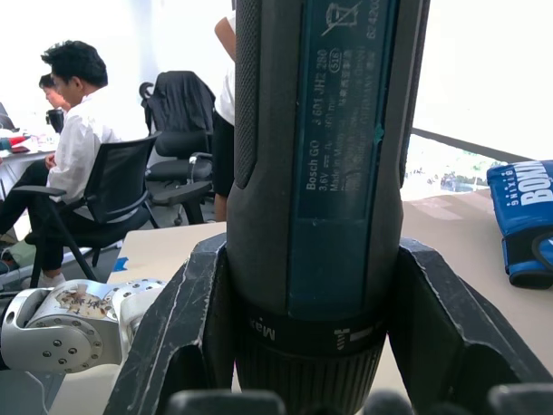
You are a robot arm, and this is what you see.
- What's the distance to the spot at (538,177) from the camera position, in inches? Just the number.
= 21
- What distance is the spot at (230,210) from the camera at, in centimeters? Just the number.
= 7
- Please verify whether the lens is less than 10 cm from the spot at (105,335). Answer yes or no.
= no
